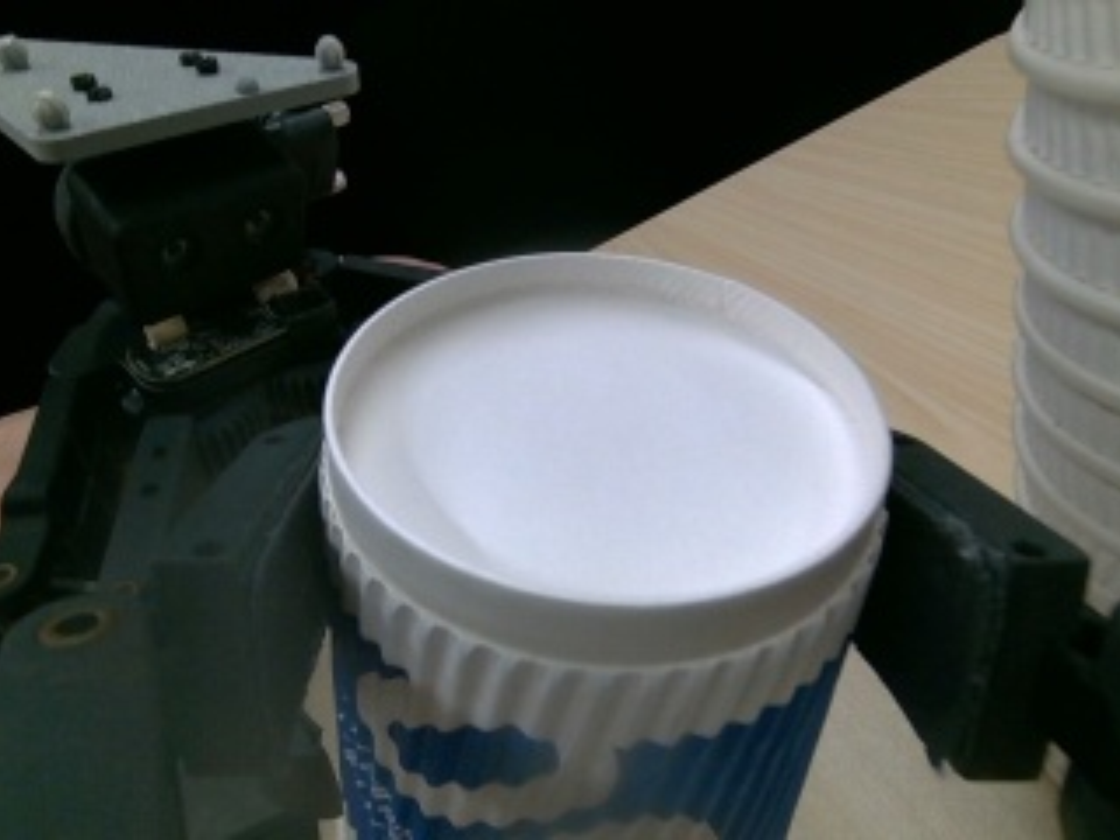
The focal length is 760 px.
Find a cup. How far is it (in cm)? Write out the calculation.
Pixel: (607, 460)
Endpoints: (330, 544), (876, 544)
Size in pixels = 876 - 330 = 546 px
Physical size ~ 4.9 cm
Distance from the camera = focal length * physical size / size in pixels = 760 * 4.9 / 546 = 6.8 cm
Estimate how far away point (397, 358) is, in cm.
7.8
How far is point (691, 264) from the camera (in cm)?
44.7
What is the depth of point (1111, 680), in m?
0.06
